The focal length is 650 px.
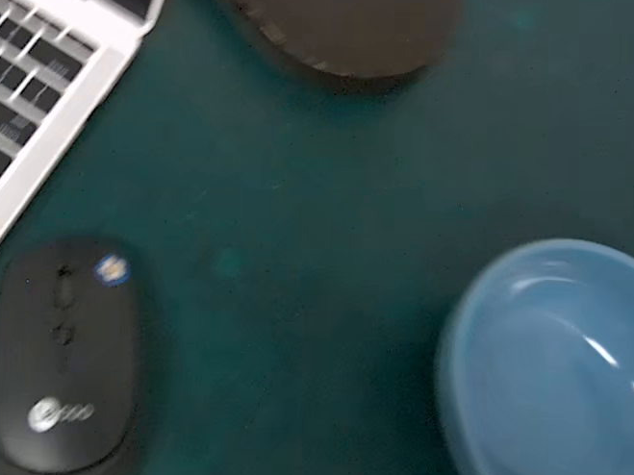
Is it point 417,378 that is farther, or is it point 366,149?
point 366,149

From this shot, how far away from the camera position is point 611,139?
1.292ft

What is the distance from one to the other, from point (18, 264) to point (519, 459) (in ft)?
0.718

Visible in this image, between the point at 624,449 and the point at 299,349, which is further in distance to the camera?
the point at 624,449

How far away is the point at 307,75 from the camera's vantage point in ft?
1.058

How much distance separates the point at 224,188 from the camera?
30.2 centimetres

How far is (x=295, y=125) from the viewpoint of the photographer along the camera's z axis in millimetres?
326

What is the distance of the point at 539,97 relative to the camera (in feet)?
1.266

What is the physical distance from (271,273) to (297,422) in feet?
0.195

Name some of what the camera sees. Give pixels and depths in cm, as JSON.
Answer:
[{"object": "black mouse", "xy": [68, 372], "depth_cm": 23.0}, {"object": "blue bowl", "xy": [605, 403], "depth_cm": 32.6}]

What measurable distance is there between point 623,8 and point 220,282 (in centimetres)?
30.2

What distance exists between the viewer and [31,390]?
0.224m

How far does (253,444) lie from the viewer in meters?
0.274

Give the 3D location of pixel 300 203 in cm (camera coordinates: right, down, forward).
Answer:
(-1.0, -1.6, 31.4)

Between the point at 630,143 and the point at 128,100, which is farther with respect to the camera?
the point at 630,143

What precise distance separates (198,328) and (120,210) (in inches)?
2.35

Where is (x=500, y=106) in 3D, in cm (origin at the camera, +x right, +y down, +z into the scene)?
(9.3, -6.7, 37.5)

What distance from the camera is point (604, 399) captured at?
12.87 inches
